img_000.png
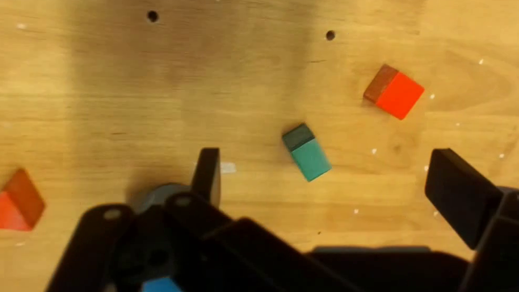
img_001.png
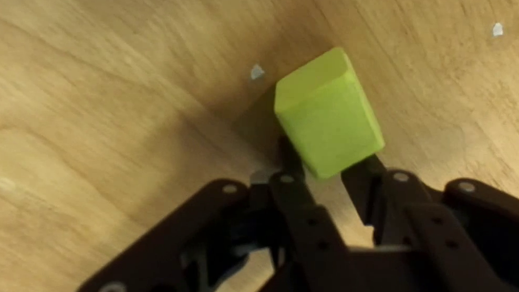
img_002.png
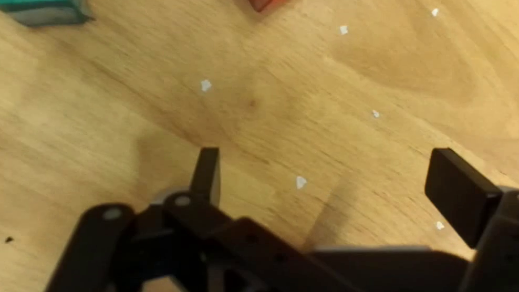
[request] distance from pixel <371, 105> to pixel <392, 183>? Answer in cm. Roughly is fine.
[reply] I get 5 centimeters.
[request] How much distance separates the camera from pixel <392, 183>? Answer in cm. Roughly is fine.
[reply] Its depth is about 22 centimeters.
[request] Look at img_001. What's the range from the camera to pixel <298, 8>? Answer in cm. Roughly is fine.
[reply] Looks like 14 centimeters.
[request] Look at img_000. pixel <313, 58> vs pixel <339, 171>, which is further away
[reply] I'd go with pixel <339, 171>.
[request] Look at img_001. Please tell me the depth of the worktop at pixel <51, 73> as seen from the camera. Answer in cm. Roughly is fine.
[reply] About 14 centimeters.
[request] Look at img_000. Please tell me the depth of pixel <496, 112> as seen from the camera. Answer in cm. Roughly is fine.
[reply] Its depth is about 41 centimeters.
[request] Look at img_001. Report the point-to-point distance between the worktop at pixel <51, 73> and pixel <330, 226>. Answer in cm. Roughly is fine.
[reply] That's roughly 12 centimeters.
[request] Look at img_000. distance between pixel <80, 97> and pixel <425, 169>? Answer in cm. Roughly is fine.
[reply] Somewhere around 36 centimeters.
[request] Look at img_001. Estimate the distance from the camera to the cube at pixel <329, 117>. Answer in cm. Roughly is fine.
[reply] It's about 13 centimeters away.
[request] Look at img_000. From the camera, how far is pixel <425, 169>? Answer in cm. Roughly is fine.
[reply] I'd estimate 43 centimeters.
